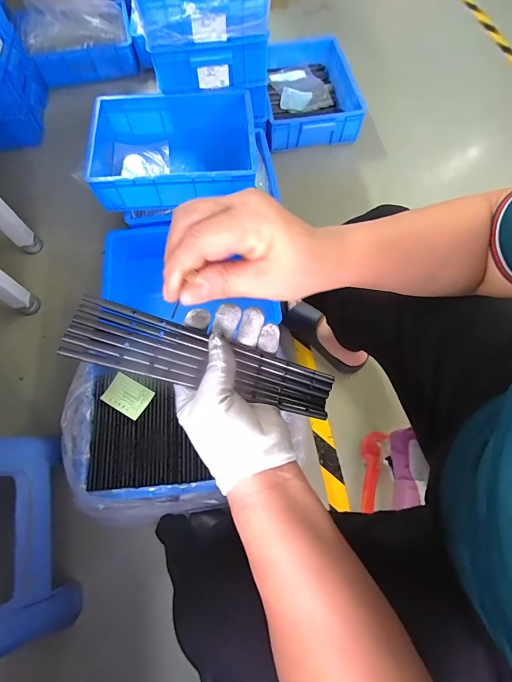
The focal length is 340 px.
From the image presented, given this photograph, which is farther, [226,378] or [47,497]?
[47,497]

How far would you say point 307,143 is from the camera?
109.4 cm

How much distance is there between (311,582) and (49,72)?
5.463 ft

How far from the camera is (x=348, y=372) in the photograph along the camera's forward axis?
2.584ft

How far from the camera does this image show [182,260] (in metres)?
0.201

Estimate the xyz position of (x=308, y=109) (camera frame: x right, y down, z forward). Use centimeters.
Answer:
(18.2, -79.9, 114.5)

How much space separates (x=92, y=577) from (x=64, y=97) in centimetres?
140.8

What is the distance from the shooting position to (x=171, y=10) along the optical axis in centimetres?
74.0

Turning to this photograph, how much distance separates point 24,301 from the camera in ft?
2.704

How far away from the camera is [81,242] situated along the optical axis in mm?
999

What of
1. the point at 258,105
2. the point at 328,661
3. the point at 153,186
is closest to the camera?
the point at 328,661

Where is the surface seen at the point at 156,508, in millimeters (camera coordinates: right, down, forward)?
(-191, 319, 653)

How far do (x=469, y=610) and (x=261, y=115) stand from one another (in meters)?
1.152

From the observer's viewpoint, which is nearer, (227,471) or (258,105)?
(227,471)

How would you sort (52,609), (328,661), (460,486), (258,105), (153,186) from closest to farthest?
(328,661) → (460,486) → (52,609) → (153,186) → (258,105)

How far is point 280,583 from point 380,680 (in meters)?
0.075

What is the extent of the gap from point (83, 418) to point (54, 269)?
538 mm

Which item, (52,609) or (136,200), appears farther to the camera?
(136,200)

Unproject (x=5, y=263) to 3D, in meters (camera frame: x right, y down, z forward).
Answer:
(-0.671, -0.208, 0.898)

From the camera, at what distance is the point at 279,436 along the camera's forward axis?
10.11 inches

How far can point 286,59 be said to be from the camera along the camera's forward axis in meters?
1.185

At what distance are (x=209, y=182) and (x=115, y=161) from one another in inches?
13.32

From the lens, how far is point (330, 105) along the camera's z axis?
3.666 feet
